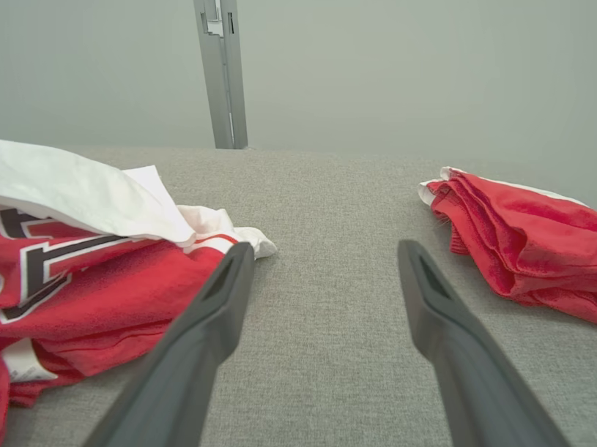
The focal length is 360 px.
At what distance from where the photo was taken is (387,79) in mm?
707

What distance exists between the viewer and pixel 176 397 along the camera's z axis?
2.52 inches

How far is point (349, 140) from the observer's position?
0.79 metres

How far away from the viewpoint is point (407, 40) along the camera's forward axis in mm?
663

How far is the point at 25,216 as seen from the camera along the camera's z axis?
18.3 centimetres

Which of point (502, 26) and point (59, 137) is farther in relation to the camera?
point (59, 137)

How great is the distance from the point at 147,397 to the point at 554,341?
254 mm

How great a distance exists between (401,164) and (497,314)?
249 millimetres

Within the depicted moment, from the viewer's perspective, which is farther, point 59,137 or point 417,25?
point 59,137

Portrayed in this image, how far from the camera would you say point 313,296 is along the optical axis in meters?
0.25

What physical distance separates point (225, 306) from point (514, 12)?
2.561ft

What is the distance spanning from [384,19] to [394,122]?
0.20 m

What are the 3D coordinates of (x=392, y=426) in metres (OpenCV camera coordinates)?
(0.048, 0.106, 0.184)

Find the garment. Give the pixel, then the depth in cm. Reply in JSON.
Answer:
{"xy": [28, 268], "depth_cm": 16.9}

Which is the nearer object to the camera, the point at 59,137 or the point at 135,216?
the point at 135,216

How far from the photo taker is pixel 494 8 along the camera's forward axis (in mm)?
620

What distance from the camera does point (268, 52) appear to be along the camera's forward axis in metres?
0.70

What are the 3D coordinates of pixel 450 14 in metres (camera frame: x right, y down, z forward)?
(0.273, -0.379, 0.632)
